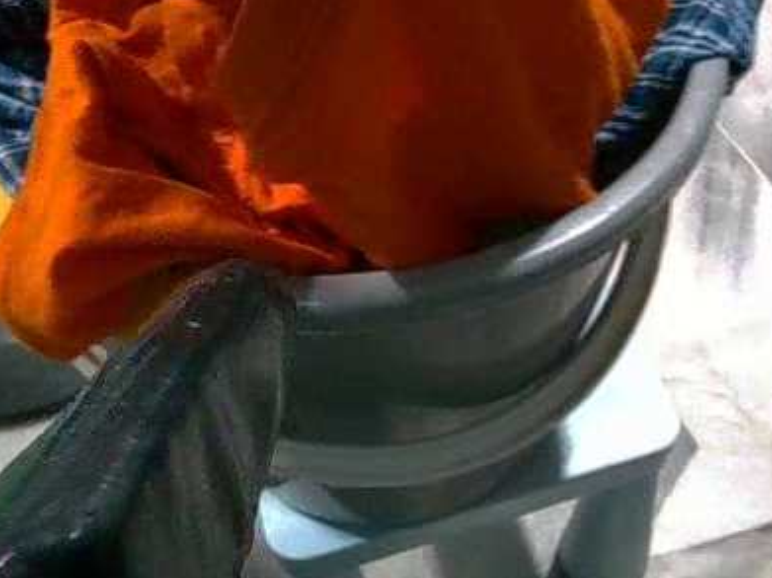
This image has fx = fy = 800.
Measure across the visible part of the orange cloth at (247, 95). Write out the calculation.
Real size ≈ 17.5 cm
Opposite edges: (46, 95), (620, 95)
Size in the image = 620 - 46 = 574 px
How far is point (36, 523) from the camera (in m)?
0.06
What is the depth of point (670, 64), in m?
0.32
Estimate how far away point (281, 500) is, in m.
0.51
